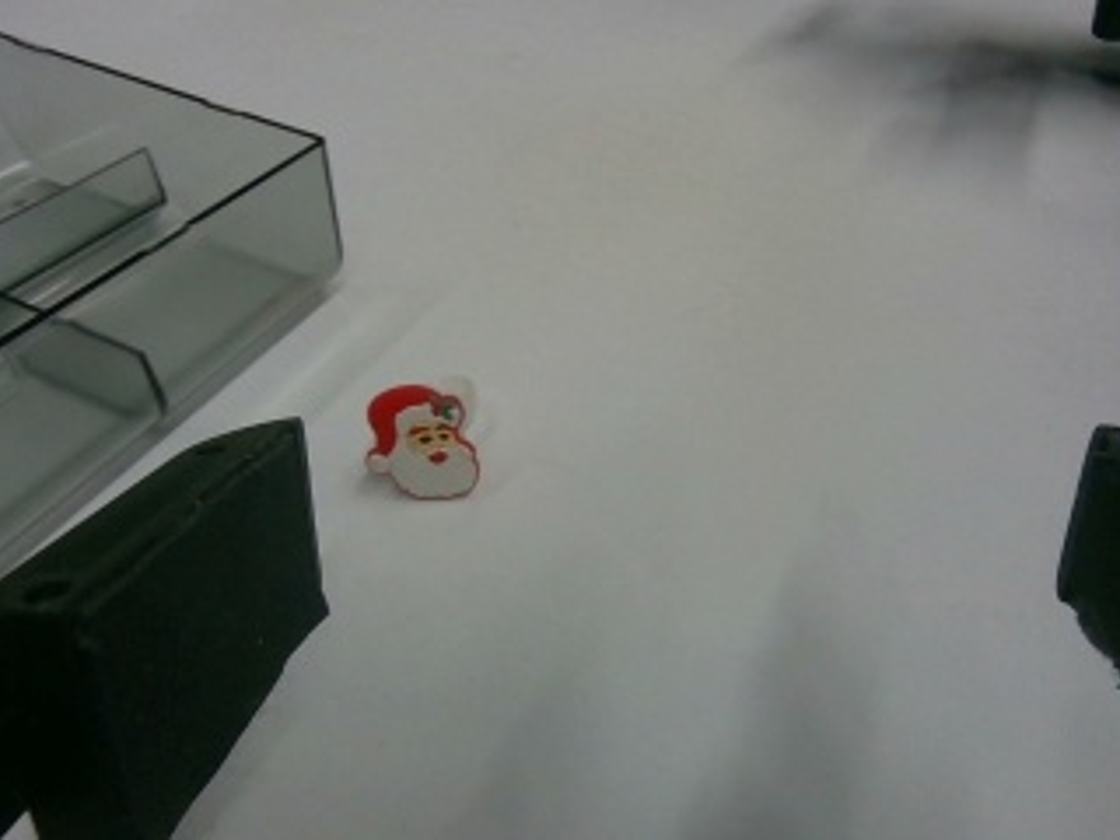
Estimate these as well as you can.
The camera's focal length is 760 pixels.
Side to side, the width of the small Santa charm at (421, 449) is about 2 centimetres.
